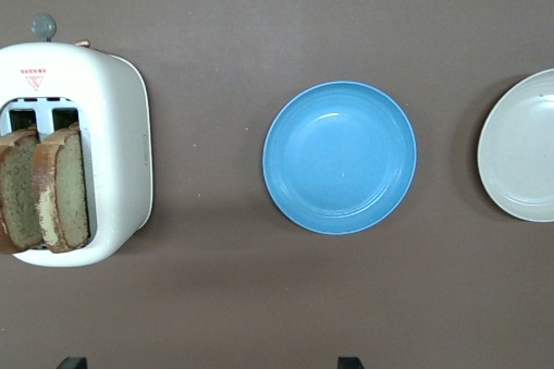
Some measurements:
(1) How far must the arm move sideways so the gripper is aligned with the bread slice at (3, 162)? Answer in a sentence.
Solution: For the fingers to line up with the bread slice at (3, 162), the hand should shift 18.8 centimetres to the left.
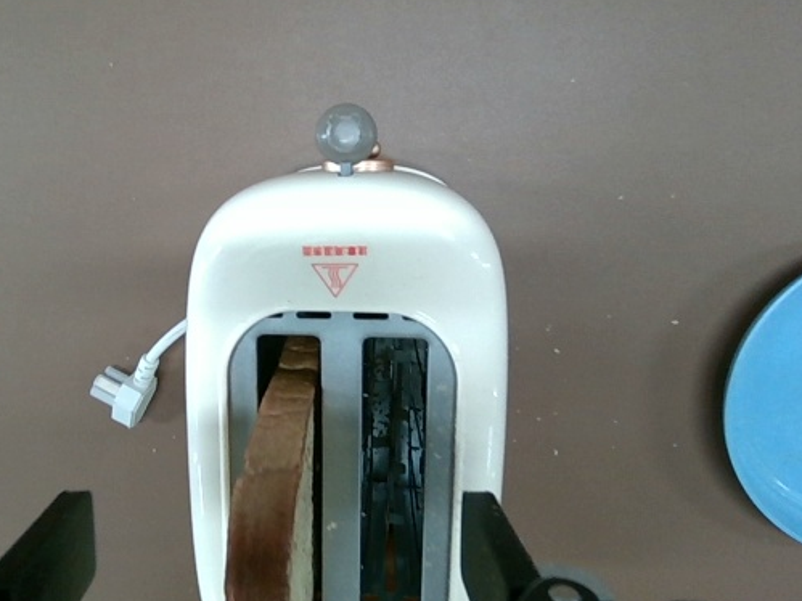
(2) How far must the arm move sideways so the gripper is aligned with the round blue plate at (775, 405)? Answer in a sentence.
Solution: For the fingers to line up with the round blue plate, the hand should shift 28.6 centimetres to the right.
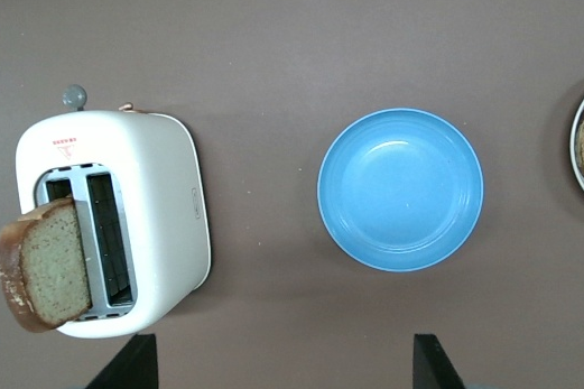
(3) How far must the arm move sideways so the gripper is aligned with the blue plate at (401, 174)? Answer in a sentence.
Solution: For the fingers to line up with the blue plate, the hand should shift 11.8 centimetres to the right.
